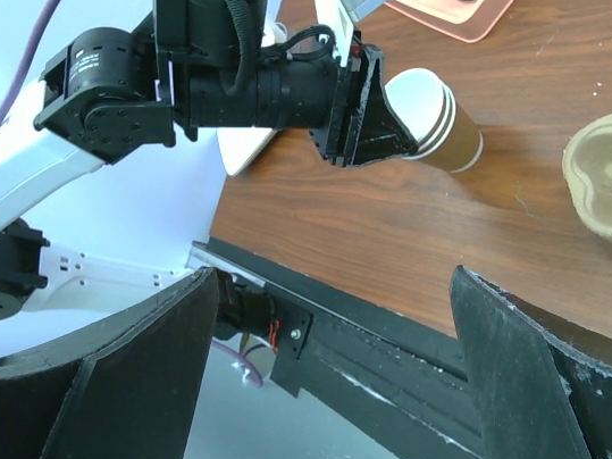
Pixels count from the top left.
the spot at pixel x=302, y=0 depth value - 856 mm
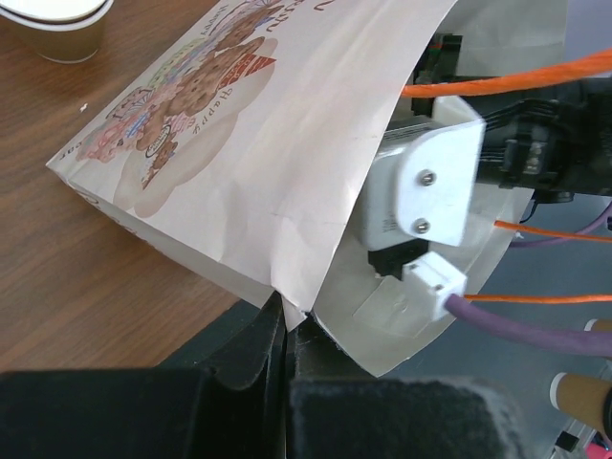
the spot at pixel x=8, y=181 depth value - 300 mm
